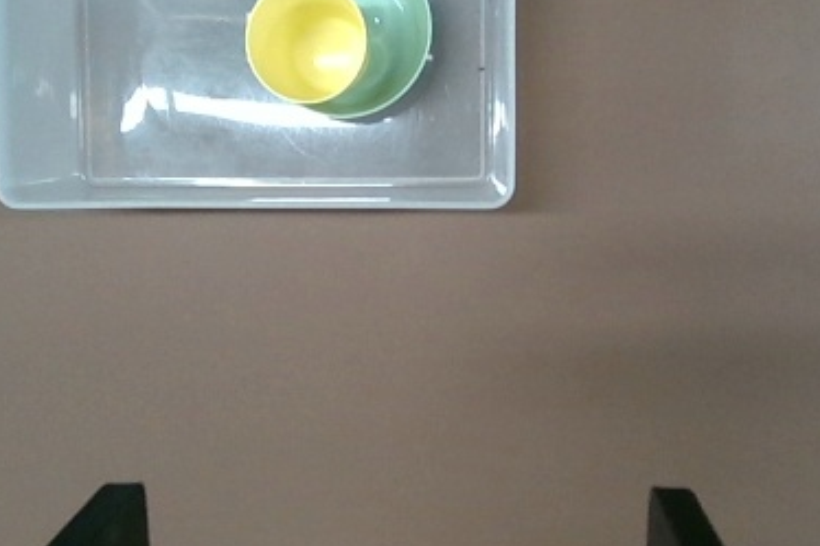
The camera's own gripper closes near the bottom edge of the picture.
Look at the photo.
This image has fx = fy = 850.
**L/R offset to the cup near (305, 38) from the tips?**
Left: 8.4 cm.

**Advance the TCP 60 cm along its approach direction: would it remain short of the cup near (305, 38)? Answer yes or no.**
No.

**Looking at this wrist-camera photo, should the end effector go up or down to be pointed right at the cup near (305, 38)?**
Up.

